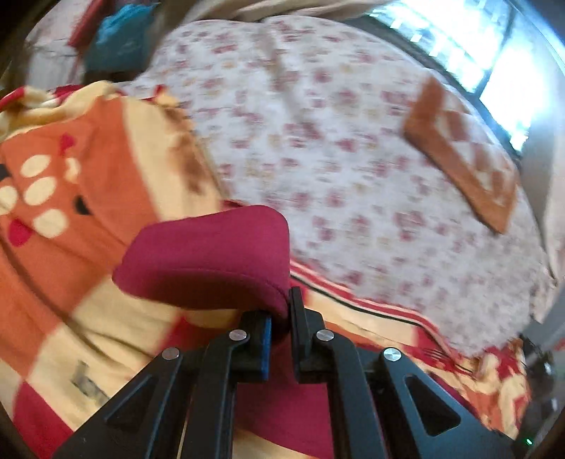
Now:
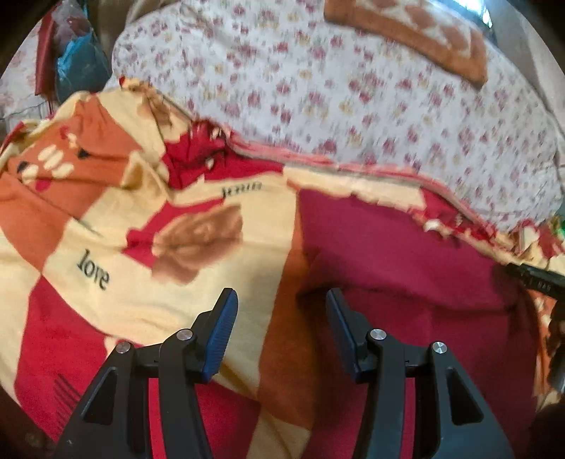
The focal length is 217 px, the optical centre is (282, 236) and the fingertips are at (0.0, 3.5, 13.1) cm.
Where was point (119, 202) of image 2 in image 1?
[122, 302]
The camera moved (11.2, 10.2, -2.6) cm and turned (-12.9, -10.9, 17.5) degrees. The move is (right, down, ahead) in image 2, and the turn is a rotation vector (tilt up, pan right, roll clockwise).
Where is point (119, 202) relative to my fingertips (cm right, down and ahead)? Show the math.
Match in image 1: (122, 302)
Lens distortion: too large to triangulate
Estimated depth ≈ 21.7 cm
Right of the camera ≈ -20.7 cm
Down from the camera ≈ -4.3 cm
From the fingertips = (right, down, depth) - fingertips = (-20.7, -4.3, 21.7) - (0.0, 3.5, 13.1) = (-20.7, -7.8, 8.6) cm
Between the fingers? no
